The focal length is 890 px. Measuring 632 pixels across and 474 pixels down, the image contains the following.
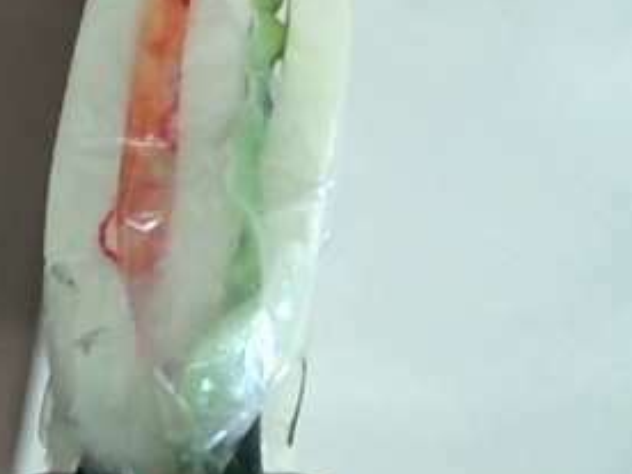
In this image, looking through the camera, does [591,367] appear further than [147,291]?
Yes

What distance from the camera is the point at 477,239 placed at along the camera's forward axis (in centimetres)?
31.9

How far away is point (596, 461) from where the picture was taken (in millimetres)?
374

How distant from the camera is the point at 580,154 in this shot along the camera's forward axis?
31.1 cm

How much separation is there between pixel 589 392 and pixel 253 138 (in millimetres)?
268

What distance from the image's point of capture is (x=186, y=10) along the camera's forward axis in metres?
0.130

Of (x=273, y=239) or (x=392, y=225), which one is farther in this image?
(x=392, y=225)

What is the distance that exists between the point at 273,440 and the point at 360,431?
21.7 centimetres

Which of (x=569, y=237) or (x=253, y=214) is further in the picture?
(x=569, y=237)

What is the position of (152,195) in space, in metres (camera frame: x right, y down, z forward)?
(-0.023, -0.006, 0.125)

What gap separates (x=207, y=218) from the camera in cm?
12.5

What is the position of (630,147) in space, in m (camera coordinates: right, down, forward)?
(0.108, -0.031, 0.313)

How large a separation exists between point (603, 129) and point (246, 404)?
0.722 feet

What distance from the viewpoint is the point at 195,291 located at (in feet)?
0.405

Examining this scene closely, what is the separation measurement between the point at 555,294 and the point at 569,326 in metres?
0.016

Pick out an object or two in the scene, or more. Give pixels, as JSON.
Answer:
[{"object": "clear-wrapped triangular sandwich", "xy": [198, 159]}]

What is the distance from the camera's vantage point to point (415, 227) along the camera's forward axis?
314 mm

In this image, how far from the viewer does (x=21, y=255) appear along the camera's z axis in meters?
0.295
